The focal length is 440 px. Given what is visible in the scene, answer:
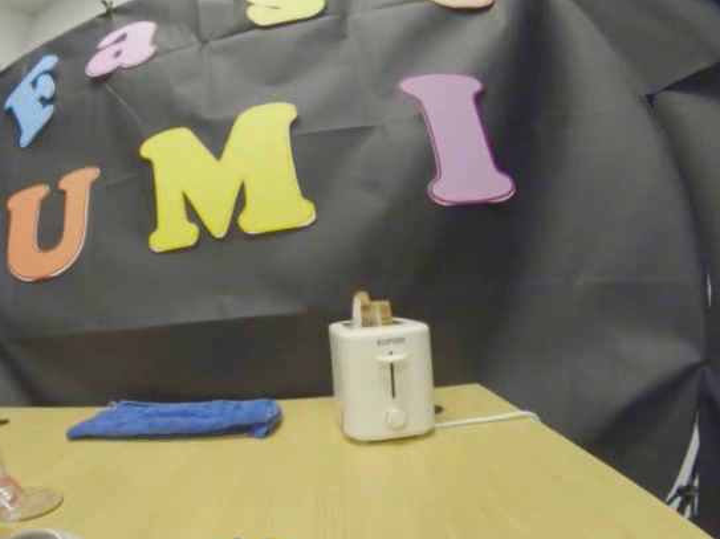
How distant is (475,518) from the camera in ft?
0.92

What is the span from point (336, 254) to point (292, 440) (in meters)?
0.36

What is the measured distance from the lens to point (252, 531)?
10.80 inches

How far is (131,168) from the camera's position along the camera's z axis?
0.83 meters

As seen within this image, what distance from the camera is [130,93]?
34.11 inches

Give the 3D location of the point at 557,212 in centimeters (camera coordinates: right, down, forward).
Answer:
(34.7, -12.9, 67.8)

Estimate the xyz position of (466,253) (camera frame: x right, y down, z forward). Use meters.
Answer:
(0.181, -0.036, 0.708)

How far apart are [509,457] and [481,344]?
32.2cm

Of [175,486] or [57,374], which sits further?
[57,374]

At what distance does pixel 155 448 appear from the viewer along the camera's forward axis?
1.597 ft

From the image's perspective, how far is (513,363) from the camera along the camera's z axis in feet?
2.26

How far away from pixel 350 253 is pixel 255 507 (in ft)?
1.65

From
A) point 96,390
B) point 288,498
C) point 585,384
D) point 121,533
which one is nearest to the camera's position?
point 121,533

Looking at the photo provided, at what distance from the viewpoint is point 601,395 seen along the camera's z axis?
2.067 feet

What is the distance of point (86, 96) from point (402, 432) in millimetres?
1165

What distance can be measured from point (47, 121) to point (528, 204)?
120.1cm

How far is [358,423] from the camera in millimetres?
495

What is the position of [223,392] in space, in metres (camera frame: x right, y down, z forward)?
(-0.252, 0.258, 0.723)

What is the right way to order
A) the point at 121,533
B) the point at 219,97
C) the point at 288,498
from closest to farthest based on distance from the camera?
the point at 121,533, the point at 288,498, the point at 219,97

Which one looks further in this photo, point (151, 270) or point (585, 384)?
point (151, 270)

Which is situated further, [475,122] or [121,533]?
[475,122]

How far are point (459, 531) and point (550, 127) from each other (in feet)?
2.42

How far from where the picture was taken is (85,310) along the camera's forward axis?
768 mm
